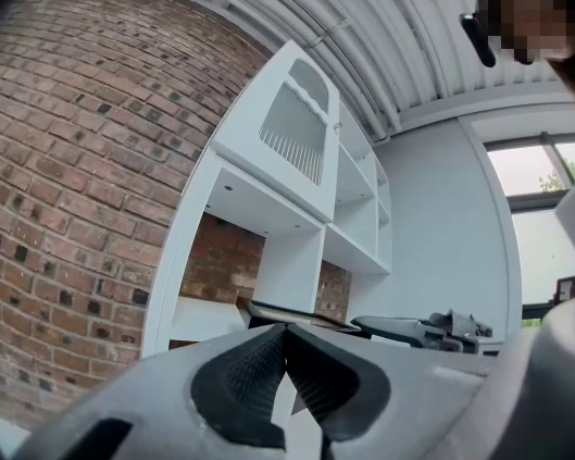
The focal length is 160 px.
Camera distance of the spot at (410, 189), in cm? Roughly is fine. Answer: 112
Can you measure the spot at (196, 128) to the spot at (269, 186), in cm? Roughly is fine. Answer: 45
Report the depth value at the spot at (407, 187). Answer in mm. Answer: 1143
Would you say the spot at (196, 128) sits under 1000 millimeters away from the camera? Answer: Yes.
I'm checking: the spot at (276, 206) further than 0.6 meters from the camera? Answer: No.
